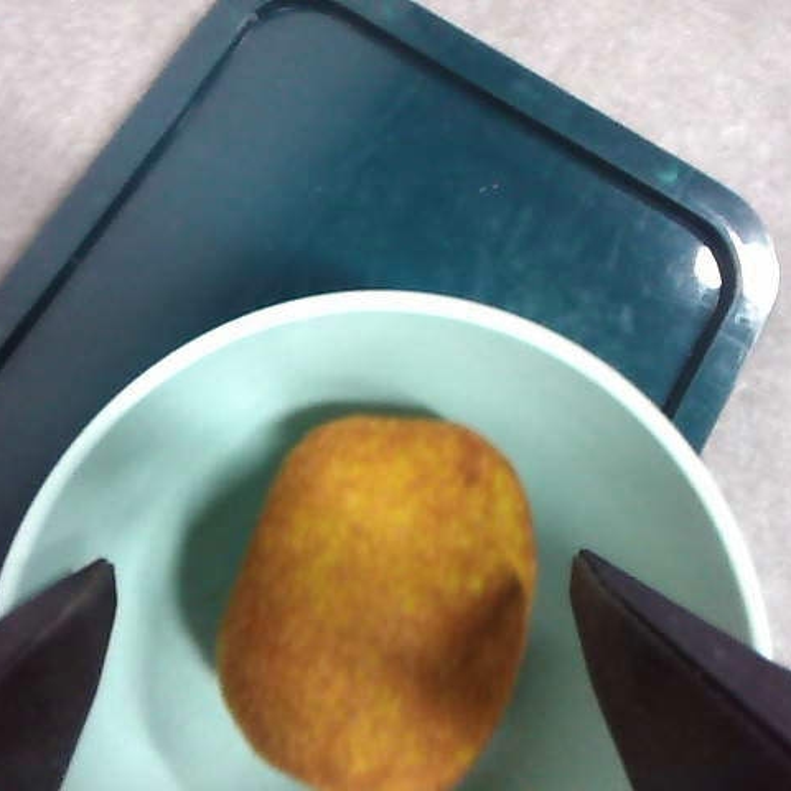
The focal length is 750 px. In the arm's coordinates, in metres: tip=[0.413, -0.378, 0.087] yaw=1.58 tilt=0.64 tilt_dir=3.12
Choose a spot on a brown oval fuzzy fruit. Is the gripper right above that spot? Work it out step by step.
Brown oval fuzzy fruit: pixel (379, 599)
Going straight down, the gripper lands at: (352, 577)
Gap right in the picture ≈ 0.005 m
Gap up in the picture ≈ -0.004 m
Picture right, in the arm's axes = (cos(yaw), sin(yaw)) = (cos(1.58), sin(1.58)) = (-0.009, 1.000)
Picture up, in the arm's axes = (-sin(yaw), cos(yaw)) = (-1.000, -0.009)
Move = gap right × picture right + gap up × picture up = 0.005 × (-0.009, 1.000) + (-0.004) × (-1.000, -0.009) = (0.004, 0.005) m
Target = tip + move = (0.413, -0.378) + (0.004, 0.005) = (0.417, -0.373) m
Length of the move = √(0.004² + 0.005²) = 0.006 m
Lined up (within 0.02 m)? 0.006 < 0.02, so yes
